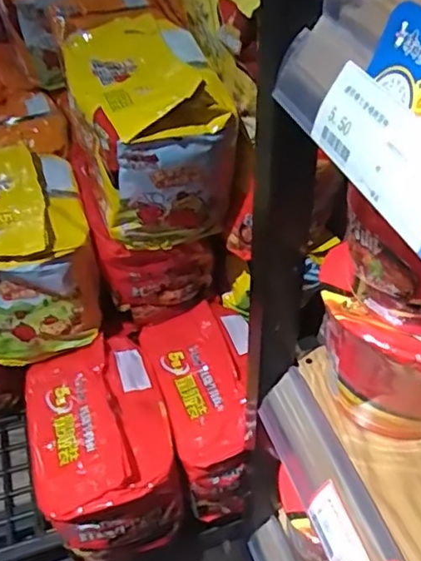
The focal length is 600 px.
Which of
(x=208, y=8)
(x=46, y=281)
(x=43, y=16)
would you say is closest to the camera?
(x=208, y=8)

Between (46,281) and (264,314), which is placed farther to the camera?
(46,281)

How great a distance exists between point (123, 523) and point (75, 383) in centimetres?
15.3

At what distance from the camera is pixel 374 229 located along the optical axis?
1.090 ft

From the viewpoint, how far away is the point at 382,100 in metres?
0.24

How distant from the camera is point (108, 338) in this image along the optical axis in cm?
69.9

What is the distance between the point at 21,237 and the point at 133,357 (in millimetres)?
179

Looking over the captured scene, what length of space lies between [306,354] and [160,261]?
0.22m

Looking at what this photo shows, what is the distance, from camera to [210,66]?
1.955 feet

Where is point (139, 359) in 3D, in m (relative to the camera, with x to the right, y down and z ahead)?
(-0.079, 0.089, 0.674)

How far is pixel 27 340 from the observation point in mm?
656

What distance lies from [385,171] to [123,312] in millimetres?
506

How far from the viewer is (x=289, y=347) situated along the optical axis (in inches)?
18.20

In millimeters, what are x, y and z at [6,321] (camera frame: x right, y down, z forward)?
(-212, 43, 633)

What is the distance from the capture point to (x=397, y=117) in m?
0.23

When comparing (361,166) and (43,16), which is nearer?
(361,166)

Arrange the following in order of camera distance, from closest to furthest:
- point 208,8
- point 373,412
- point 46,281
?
1. point 373,412
2. point 208,8
3. point 46,281

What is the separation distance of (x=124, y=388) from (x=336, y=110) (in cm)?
44.5

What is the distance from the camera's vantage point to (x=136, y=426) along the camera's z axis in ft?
1.96

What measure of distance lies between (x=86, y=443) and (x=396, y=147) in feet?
1.54

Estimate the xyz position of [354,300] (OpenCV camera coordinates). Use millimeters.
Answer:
(95, 13, 389)

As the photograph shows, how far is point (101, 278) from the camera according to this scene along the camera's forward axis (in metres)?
0.67

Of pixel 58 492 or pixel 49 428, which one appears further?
pixel 49 428
